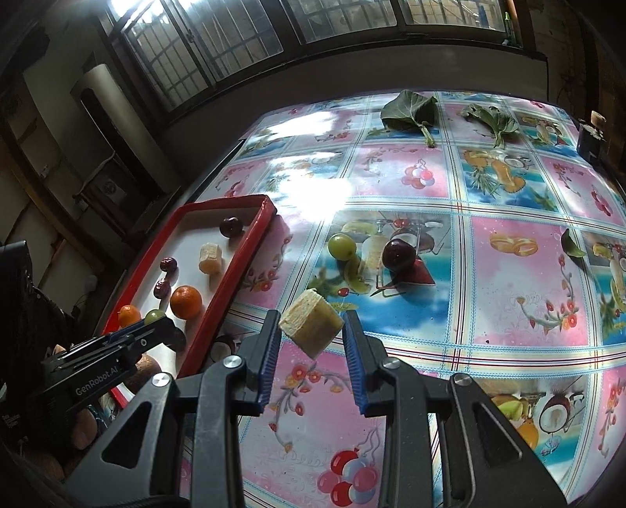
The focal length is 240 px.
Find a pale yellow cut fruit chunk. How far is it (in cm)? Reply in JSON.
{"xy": [310, 327], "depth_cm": 11.1}
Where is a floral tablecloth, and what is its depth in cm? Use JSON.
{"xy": [504, 281], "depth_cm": 14.8}
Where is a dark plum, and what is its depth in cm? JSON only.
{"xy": [398, 255], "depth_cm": 17.7}
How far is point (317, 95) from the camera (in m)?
1.096
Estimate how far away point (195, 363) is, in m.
0.182
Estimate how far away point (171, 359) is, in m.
0.210
